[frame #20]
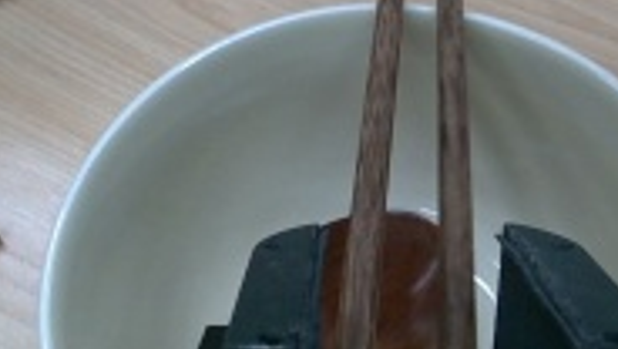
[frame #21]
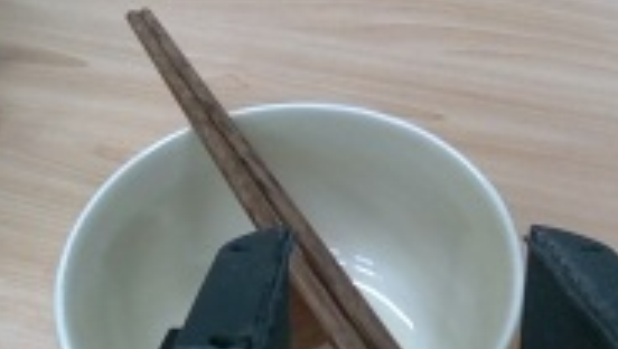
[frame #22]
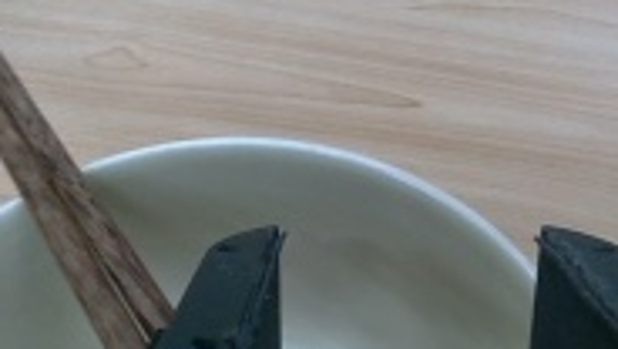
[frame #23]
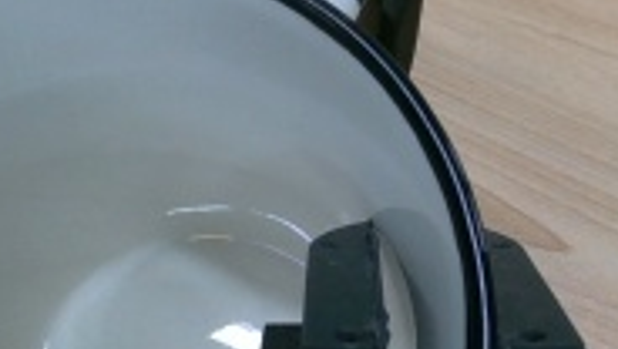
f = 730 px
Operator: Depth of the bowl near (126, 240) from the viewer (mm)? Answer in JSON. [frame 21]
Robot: {"estimate_mm": 215}
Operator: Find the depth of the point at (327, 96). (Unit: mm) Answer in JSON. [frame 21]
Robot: {"estimate_mm": 340}
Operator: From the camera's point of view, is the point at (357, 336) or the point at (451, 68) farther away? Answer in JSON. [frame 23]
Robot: {"estimate": "point at (451, 68)"}
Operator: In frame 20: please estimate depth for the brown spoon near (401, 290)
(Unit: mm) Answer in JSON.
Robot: {"estimate_mm": 170}
